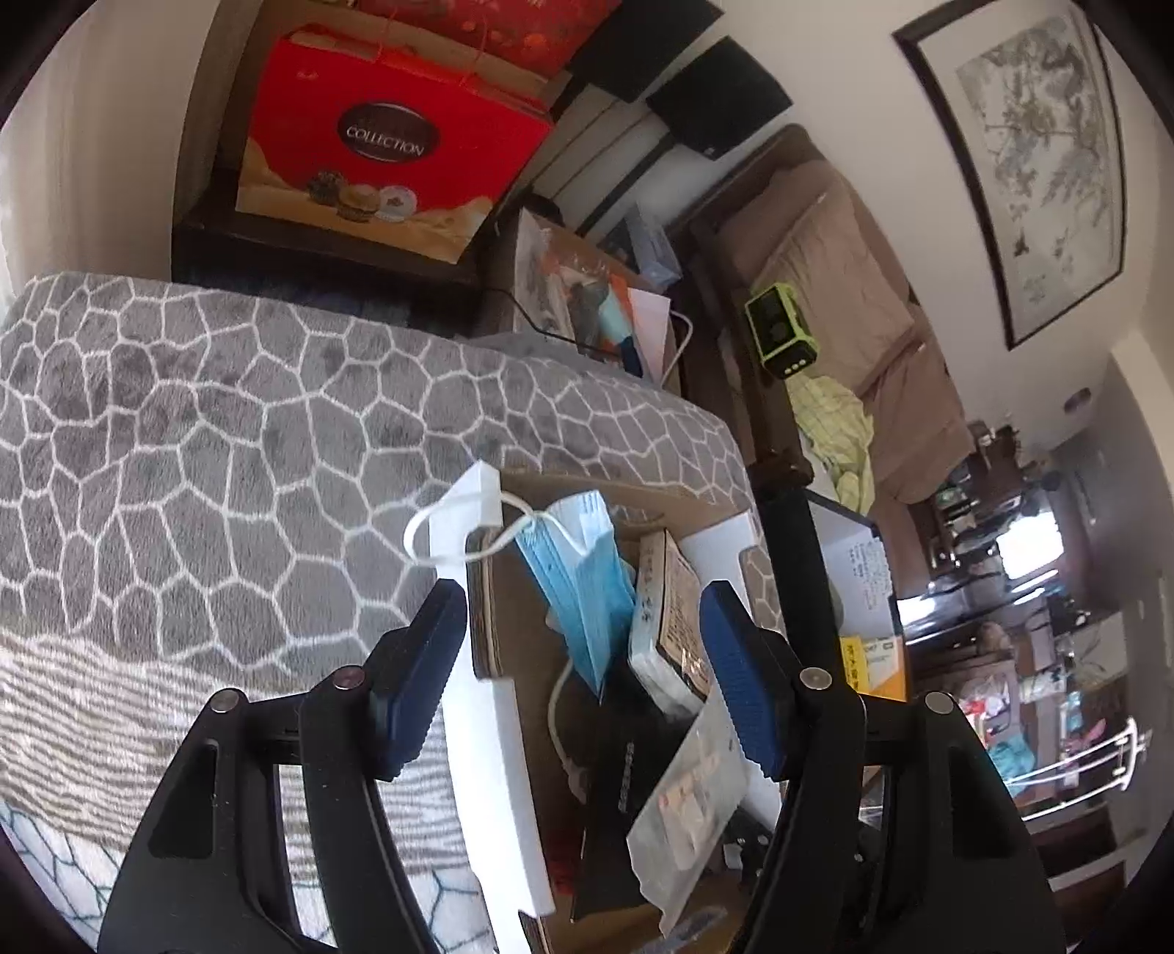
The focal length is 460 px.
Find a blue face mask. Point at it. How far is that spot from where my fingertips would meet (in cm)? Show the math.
Where the fingertips would meet: pixel (581, 592), depth ~ 13.1 cm
Blue face mask: pixel (588, 591), depth ~ 17.7 cm
Ahead = object depth - fingertip depth = 17.7 - 13.1 = 4.6 cm
Right of the fingertips ~ 0.3 cm
Down from the fingertips ~ 1.2 cm
Total distance = sqrt(ahead**2 + right**2 + down**2) = sqrt(4.6**2 + 0.3**2 + 1.2**2) = 4.8 cm
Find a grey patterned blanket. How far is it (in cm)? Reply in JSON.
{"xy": [218, 468], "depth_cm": 15.1}
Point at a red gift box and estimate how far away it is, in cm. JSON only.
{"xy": [368, 140], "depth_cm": 34.5}
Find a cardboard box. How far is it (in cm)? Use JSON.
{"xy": [515, 806], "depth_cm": 11.6}
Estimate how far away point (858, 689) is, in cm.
47.7
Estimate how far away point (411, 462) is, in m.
0.214
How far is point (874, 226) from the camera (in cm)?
82.9
